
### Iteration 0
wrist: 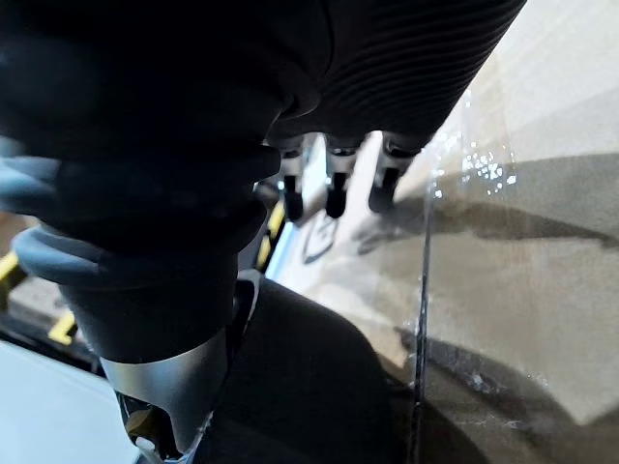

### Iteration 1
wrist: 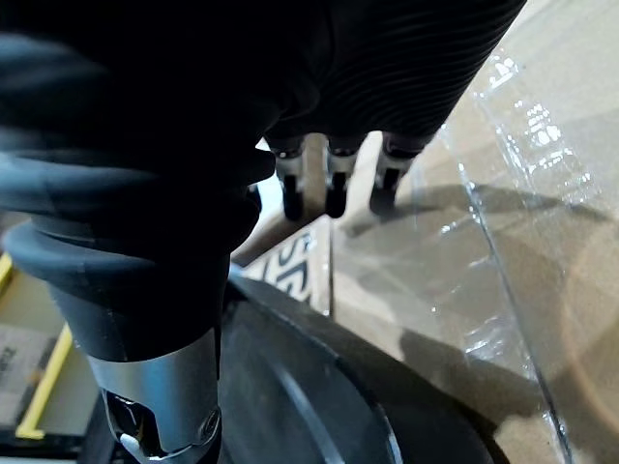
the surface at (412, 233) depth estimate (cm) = 19
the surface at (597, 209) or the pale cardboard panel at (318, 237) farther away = pale cardboard panel at (318, 237)
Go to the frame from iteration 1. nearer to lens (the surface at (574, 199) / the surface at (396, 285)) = surface at (574, 199)
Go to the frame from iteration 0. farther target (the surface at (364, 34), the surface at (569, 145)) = surface at (569, 145)
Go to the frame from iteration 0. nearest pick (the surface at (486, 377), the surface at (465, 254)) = surface at (486, 377)
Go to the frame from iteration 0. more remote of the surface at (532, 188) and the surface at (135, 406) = surface at (532, 188)
